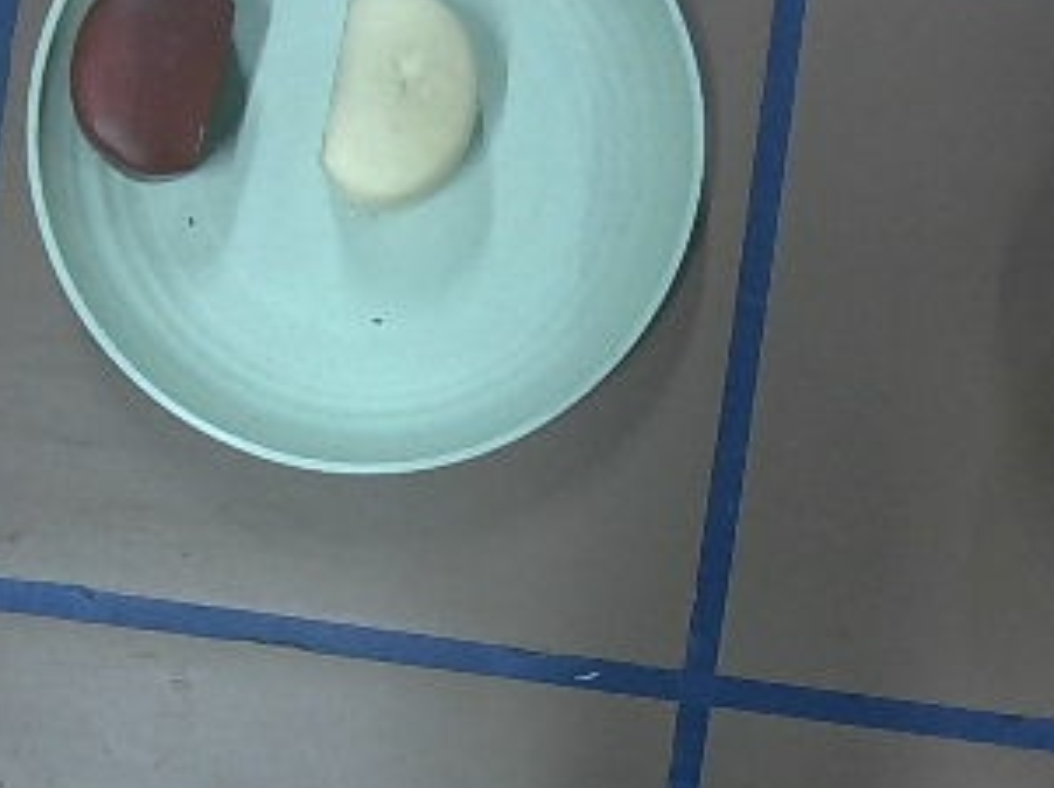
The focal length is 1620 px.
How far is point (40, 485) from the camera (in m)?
0.505
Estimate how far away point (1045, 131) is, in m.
0.511
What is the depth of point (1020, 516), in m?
0.511
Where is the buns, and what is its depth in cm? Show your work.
Position in the image: (407, 99)
Opposite edges: (335, 85), (480, 114)
Size in the image = √((480 - 335)² + (114 - 85)²) = 148 px
Real size ≈ 4.3 cm
Depth = focal length × real size / size in the image = 1620 × 4.3 / 148 = 47.1 cm
